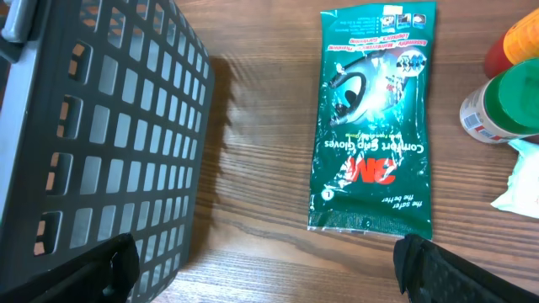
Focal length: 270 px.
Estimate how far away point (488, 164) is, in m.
0.314
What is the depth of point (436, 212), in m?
0.322
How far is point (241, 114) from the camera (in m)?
0.399
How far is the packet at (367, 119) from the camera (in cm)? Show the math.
Actual span ≈ 12.7 cm
Endpoints: (317, 119), (426, 120)
Span in pixels = √((426 − 317)² + (120 − 119)²) = 109 px
Distance = focal length × actual span ÷ span in pixels = 270 × 12.7 ÷ 109 = 31.5 cm
